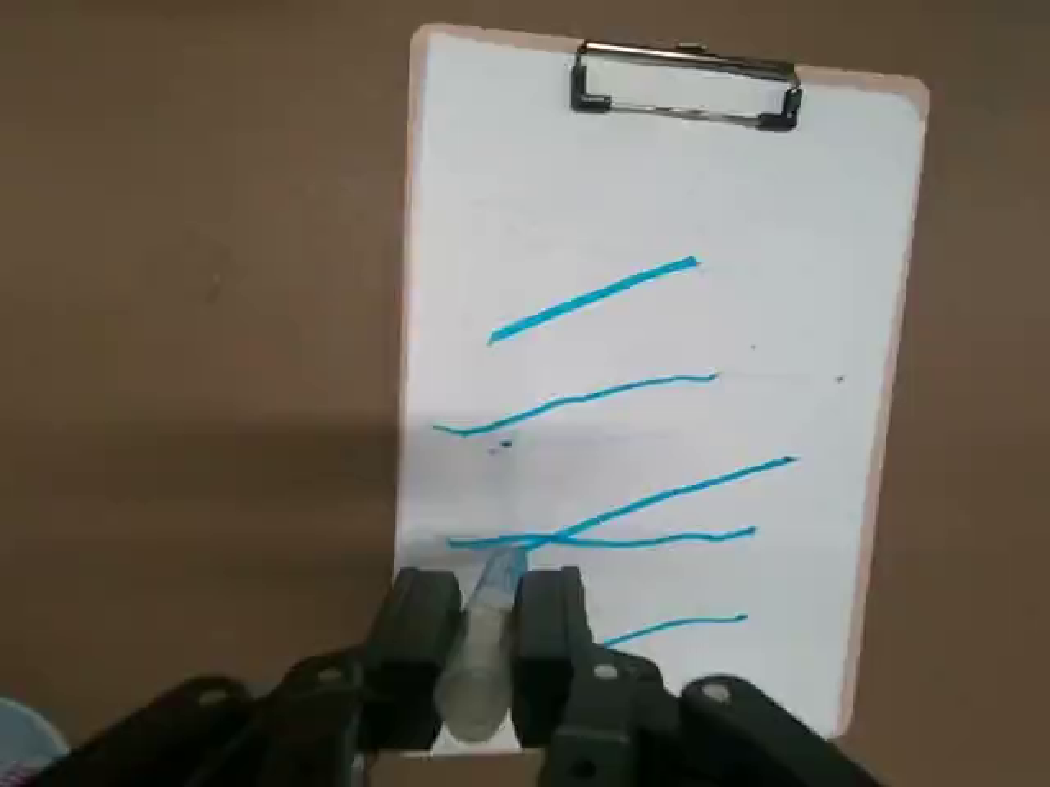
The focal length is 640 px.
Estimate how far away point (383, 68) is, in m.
0.24
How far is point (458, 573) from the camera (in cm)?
27.3
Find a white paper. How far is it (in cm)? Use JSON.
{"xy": [545, 204], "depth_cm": 25.7}
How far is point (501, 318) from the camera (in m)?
0.26
